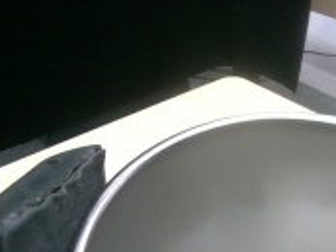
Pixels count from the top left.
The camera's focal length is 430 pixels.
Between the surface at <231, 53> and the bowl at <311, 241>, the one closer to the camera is the bowl at <311, 241>.
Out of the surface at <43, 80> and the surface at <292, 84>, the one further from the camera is the surface at <292, 84>.
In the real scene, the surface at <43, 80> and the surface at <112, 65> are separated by 7.2 in, point to point.
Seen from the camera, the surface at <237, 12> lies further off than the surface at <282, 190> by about 49.4 in.
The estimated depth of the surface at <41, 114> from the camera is 44.2 in.
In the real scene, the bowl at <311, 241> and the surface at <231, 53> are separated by 53.3 in, point to point.
